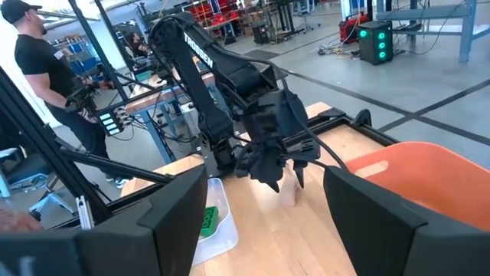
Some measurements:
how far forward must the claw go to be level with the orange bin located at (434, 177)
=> Looks like 23.6 centimeters.
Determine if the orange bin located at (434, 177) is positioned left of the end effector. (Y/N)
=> N
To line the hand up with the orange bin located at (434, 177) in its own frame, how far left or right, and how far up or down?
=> It's 28.4 centimeters right and 13.6 centimeters down.
